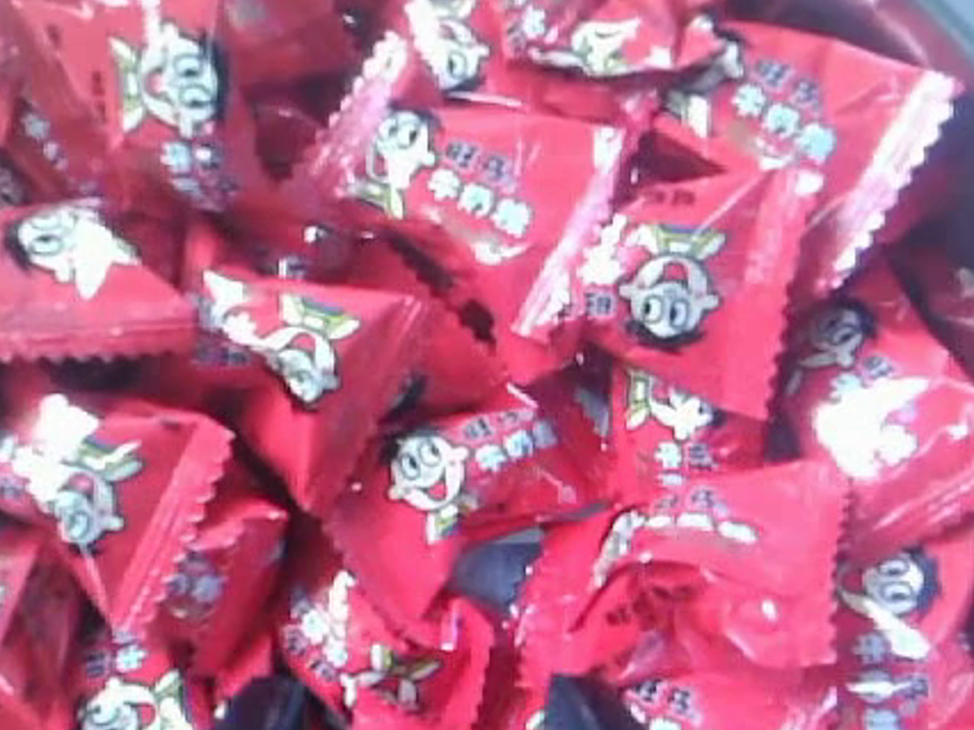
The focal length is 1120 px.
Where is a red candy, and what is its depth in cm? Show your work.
Position in the image: (929, 447)
Edge pixels: (844, 300), (972, 514)
Span in the image = sqrt((972 - 844)^2 + (514 - 300)^2) = 249 px
Physical span ≈ 3.3 cm
Depth = focal length * physical span / span in the image = 1120 * 3.3 / 249 = 14.8 cm
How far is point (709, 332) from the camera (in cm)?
14.5
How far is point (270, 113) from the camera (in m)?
0.164
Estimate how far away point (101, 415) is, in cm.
14.4
